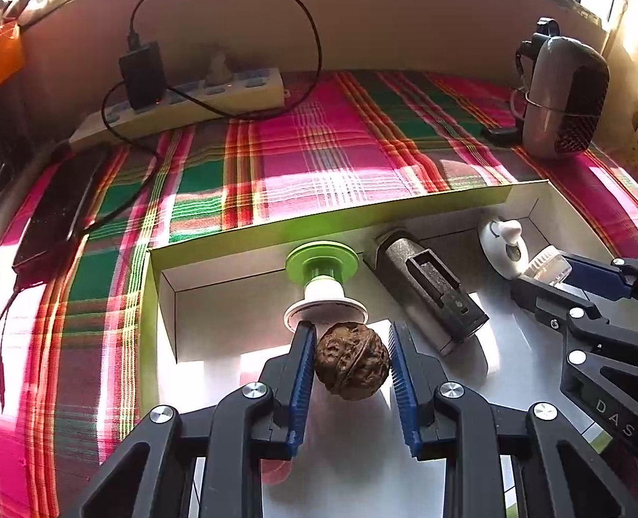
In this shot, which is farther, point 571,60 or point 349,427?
point 571,60

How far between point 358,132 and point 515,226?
16.5cm

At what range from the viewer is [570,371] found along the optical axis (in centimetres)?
8.0

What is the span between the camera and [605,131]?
0.43m

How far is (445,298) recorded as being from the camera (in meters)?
0.13

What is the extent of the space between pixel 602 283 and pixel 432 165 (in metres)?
0.15

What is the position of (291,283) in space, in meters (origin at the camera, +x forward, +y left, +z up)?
(0.158, 0.014, -0.012)

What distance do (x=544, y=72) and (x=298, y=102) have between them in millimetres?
249

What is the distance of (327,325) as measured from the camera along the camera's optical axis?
12.3 cm

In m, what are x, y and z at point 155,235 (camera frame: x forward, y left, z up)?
(0.185, 0.108, 0.015)

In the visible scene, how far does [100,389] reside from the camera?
0.400 ft

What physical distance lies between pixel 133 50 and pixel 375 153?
278 mm

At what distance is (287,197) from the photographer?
201mm

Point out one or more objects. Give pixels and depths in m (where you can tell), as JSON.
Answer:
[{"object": "green-rimmed box lid", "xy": [300, 223], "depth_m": 0.143}, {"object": "jar", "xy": [549, 268], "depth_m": 0.133}, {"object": "brown walnut", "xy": [351, 368], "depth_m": 0.101}, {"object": "white round knob", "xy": [503, 240], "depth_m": 0.147}, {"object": "dark phone", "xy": [56, 212]}, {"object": "green-and-white spool", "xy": [322, 275], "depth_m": 0.133}]

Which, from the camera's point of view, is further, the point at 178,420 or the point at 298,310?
the point at 298,310

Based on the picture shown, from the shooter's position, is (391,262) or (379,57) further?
(379,57)

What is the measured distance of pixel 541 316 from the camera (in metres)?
0.12

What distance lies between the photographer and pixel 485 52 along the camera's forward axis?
0.37 m
